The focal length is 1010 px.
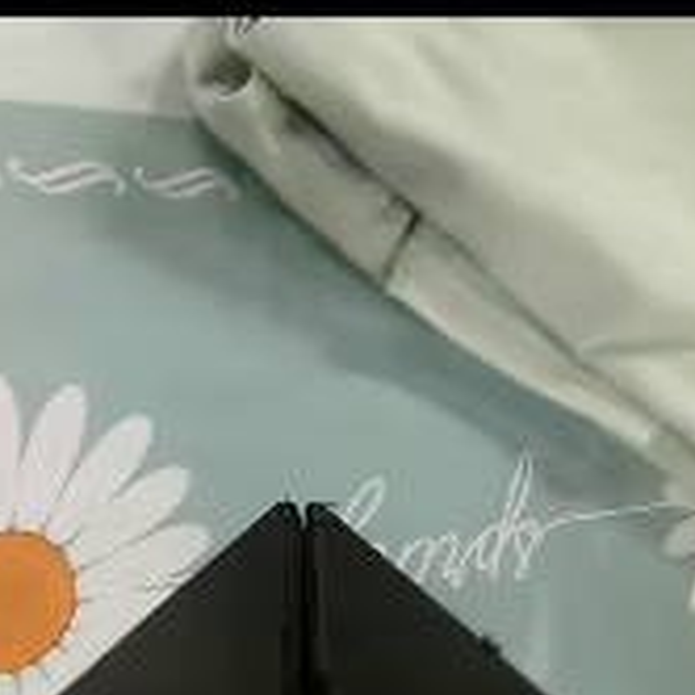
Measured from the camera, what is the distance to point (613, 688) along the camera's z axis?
0.383 meters

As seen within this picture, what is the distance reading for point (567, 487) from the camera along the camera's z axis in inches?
14.67

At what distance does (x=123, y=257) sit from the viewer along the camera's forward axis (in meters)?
0.285

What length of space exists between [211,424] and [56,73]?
0.355ft

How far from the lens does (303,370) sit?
1.034 ft

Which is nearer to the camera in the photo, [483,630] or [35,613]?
[35,613]

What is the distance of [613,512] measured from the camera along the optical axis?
0.385 meters

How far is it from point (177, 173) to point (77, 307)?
1.96 inches

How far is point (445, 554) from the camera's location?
1.126ft

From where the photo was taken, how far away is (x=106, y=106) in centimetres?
28.3

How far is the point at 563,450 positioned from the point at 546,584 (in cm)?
4.9

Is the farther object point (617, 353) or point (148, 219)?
point (617, 353)

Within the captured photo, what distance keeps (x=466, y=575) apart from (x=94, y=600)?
0.132 m

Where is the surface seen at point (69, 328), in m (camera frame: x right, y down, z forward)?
(-0.077, -0.005, 0.277)

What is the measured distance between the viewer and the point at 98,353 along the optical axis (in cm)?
28.1

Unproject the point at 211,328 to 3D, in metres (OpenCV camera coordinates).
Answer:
(-0.040, -0.006, 0.299)

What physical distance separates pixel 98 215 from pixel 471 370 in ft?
0.456

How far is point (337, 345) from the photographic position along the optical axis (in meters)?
0.321

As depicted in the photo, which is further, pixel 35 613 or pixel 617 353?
pixel 617 353

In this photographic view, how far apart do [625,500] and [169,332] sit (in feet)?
0.643

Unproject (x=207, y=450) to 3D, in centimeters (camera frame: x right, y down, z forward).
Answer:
(-4.2, 3.1, 29.8)
